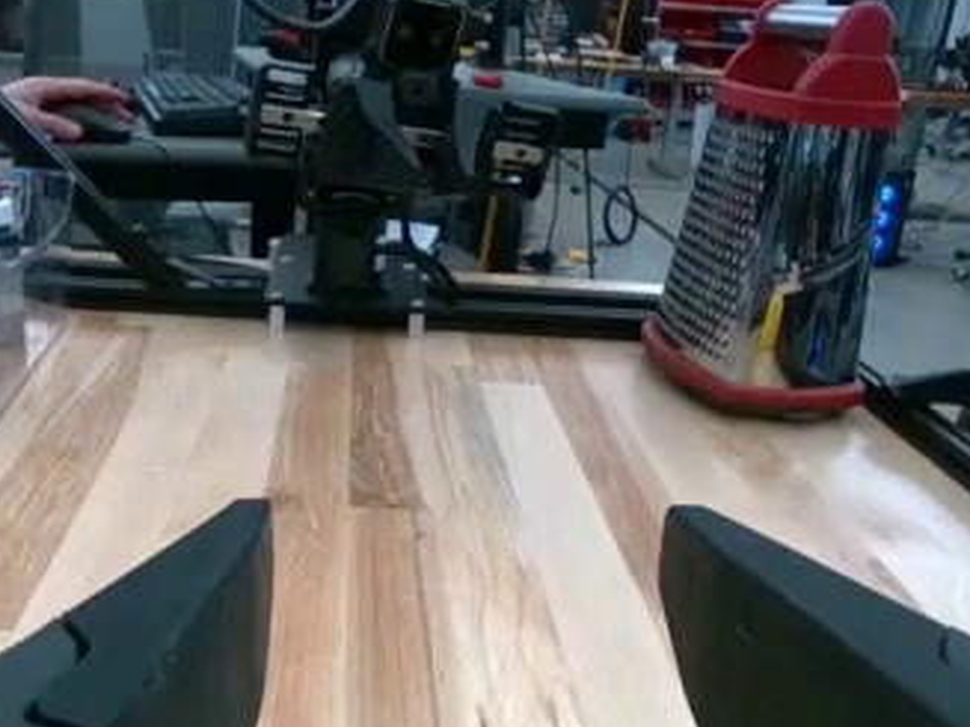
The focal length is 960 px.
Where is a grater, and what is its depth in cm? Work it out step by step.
Location: (751, 333)
Opposite edges: (746, 411), (802, 8)
Apparent span = √((802 - 746)² + (411 - 8)²) = 407 px
Real span ≈ 26.0 cm
Distance from the camera = focal length · real span / apparent span = 960 · 26.0 / 407 = 61.3 cm
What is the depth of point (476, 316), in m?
0.764
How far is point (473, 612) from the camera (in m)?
0.412
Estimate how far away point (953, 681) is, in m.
0.066
